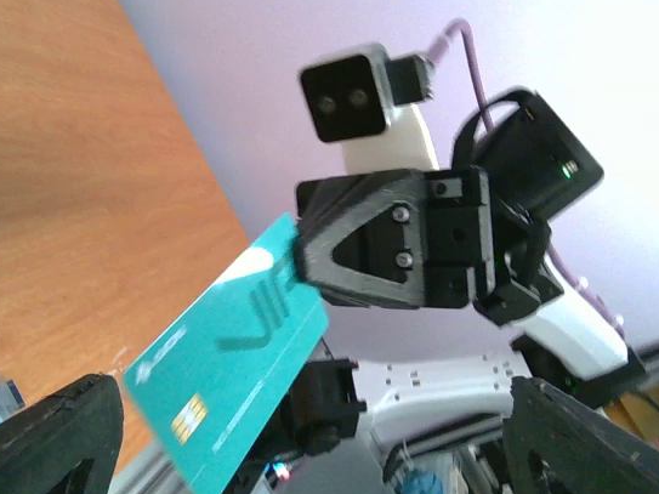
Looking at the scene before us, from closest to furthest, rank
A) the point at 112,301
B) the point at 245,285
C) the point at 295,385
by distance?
the point at 245,285, the point at 112,301, the point at 295,385

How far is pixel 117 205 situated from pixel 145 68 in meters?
0.31

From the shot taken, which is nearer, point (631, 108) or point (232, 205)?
point (631, 108)

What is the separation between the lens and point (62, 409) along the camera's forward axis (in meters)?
0.08

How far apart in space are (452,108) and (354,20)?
203mm

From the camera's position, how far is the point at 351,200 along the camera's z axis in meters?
0.20

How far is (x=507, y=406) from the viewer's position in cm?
51.2

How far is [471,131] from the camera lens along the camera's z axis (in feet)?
1.00

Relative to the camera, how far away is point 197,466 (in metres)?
0.13

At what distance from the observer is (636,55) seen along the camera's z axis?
62.4 cm

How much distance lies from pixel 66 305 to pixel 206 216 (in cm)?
30.5

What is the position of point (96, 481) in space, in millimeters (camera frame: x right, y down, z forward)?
(-45, 46, 91)

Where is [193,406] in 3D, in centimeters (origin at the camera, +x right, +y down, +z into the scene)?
(-3.9, 4.5, 13.4)

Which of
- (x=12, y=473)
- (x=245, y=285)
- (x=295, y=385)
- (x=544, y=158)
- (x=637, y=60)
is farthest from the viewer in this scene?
(x=637, y=60)

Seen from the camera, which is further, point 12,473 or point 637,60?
point 637,60

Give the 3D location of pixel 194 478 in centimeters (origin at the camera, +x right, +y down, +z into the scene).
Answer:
(-3.8, 6.5, 13.3)

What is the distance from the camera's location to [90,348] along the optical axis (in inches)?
16.77

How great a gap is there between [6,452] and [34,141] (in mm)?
501

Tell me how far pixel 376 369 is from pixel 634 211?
435 millimetres

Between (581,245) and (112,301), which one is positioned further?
(581,245)

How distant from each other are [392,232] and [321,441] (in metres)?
0.34

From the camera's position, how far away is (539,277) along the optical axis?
0.34 meters

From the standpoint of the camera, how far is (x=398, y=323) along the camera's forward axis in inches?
32.41
